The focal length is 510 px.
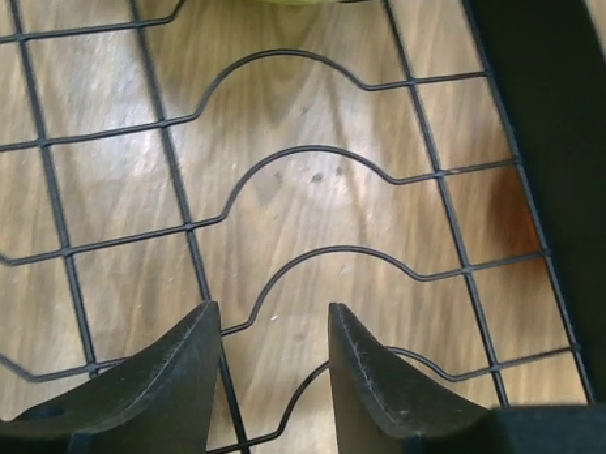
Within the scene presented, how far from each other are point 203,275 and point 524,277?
5.86 inches

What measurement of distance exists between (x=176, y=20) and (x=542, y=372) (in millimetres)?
227

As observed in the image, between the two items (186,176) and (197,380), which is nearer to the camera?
(197,380)

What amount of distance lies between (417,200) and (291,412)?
0.352ft

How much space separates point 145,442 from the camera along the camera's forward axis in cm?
6.8

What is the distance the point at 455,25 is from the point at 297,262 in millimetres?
134

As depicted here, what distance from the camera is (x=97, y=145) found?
0.655 feet

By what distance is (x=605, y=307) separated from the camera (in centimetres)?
20.0

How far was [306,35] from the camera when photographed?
0.223 metres

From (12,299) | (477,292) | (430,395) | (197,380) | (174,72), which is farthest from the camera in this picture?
(477,292)

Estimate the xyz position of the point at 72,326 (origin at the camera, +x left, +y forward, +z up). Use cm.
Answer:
(8.8, 19.2, -3.8)

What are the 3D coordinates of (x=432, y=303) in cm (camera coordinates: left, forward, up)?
(-5.8, 22.8, -3.4)

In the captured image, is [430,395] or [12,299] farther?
[12,299]

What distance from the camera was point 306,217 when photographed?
217mm

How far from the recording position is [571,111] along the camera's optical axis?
19.3cm

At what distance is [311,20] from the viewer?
224 mm

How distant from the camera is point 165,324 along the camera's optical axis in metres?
0.200

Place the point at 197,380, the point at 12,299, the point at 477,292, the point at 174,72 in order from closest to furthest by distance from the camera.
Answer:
the point at 197,380
the point at 12,299
the point at 174,72
the point at 477,292

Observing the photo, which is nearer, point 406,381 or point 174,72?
point 406,381

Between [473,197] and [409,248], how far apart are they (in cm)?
4.0

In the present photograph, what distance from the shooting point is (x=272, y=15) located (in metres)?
0.220

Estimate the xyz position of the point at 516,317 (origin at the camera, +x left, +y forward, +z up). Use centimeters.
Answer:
(-10.0, 23.7, -4.3)

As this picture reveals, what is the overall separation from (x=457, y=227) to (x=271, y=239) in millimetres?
86
